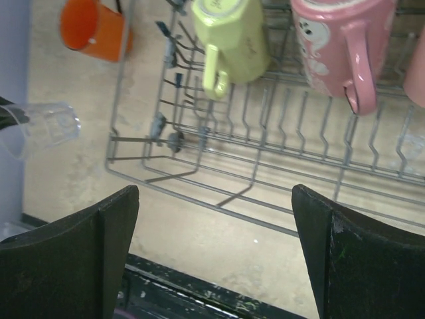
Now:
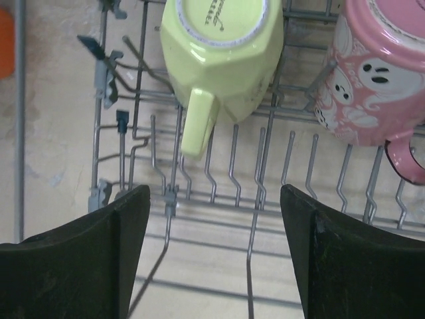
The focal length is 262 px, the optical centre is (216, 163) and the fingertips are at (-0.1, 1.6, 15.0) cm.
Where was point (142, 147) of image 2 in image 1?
[189, 99]
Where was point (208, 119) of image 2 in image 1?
[220, 69]
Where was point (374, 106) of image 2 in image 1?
[316, 53]
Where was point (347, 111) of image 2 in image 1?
[309, 62]
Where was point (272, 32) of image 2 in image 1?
[245, 8]
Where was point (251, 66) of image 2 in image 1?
[235, 27]
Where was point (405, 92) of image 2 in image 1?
[324, 39]
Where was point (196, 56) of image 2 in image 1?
[205, 23]
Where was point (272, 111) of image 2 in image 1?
[276, 76]
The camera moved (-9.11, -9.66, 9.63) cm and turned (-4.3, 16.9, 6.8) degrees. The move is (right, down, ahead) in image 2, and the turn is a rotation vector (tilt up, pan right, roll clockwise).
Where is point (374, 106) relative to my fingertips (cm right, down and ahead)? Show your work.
Same point in image 1: (316, 53)
Lens distortion: small
Corrected for the turn = (316, 53) rotated by (4.3, -16.9, -6.8) degrees = (222, 30)
Shift in x = 222 - 374 = -152 px
Pixels from centre = 222 - 216 = 6 px
Depth = (focal length * move right - pixels from centre * move ahead) / shift = (262 * (-9.11) - 6 * 9.63) / (-152) = (-2386.82 - 57.78) / (-152) = -2444.6 / (-152) = 16.1 cm
Right of the camera = (x - centre x) * depth / focal length = (374 - 216) * 16.1 / 262 = 9.7 cm
Down from the camera = (y - centre y) * depth / focal length = (106 - 163) * 16.1 / 262 = -3.5 cm
Offset = (right, down, depth) - fingertips = (9.7, -3.5, 16.1) - (-0.1, 1.6, 15.0) = (9.8, -5.1, 1.1) cm
Would the fingertips close on that exact spot? no
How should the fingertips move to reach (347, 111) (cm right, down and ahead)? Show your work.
Same point in image 1: (309, 62)
Lens distortion: small
Corrected for the turn = (309, 62) rotated by (4.3, -16.9, -6.8) degrees = (217, 39)
Shift in x = 217 - 347 = -130 px
Pixels from centre = 217 - 216 = 1 px
Depth = (focal length * move right - pixels from centre * move ahead) / shift = (262 * (-9.11) - 1 * 9.63) / (-130) = (-2386.82 - 9.63) / (-130) = -2396.45 / (-130) = 18.4 cm
Right of the camera = (x - centre x) * depth / focal length = (347 - 216) * 18.4 / 262 = 9.2 cm
Down from the camera = (y - centre y) * depth / focal length = (111 - 163) * 18.4 / 262 = -3.7 cm
Offset = (right, down, depth) - fingertips = (9.2, -3.7, 18.4) - (-0.1, 1.6, 15.0) = (9.3, -5.3, 3.4) cm
Would the fingertips close on that exact spot? no
